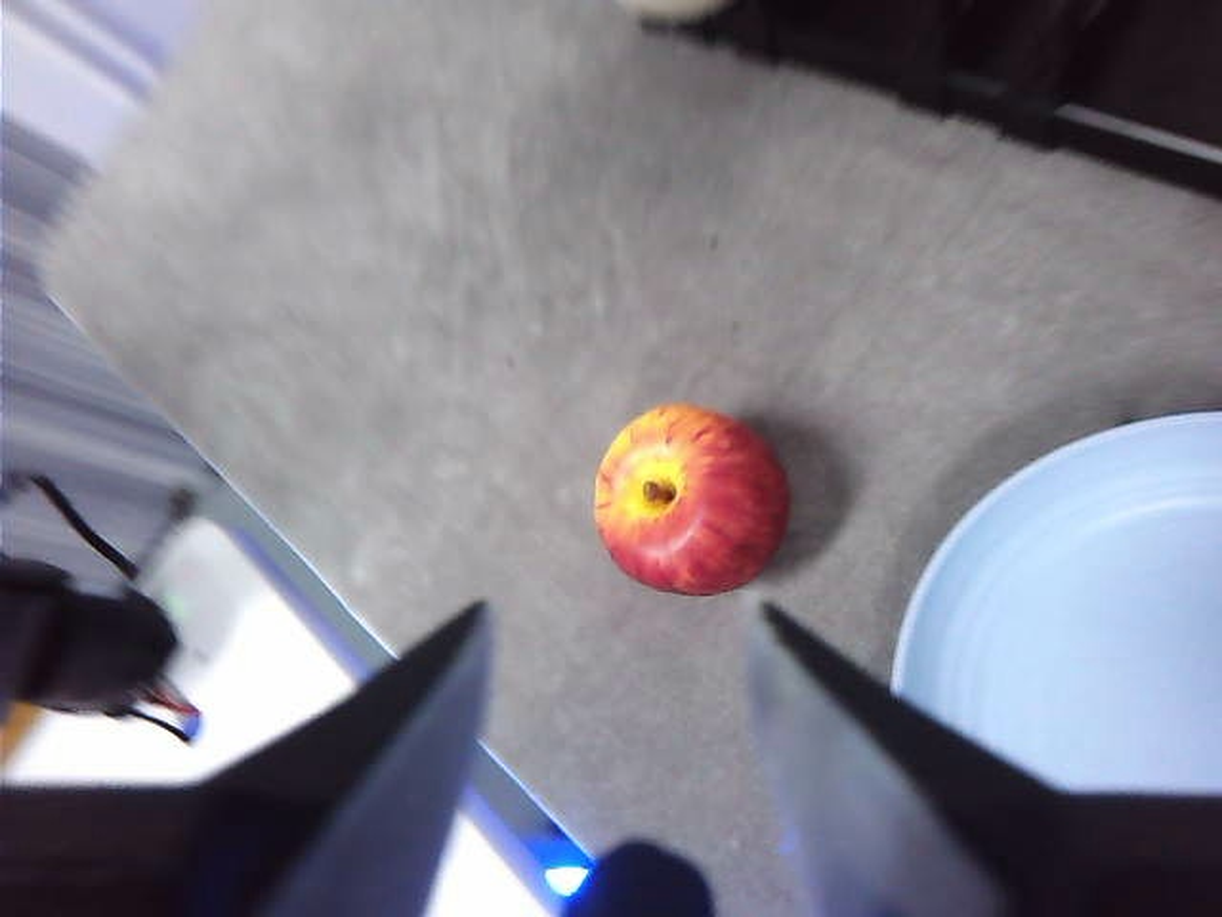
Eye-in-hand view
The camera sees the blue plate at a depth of 299 millimeters.
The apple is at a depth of 309 millimeters.
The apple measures 76 millimeters across.
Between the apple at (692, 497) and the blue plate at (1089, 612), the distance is 142 millimeters.
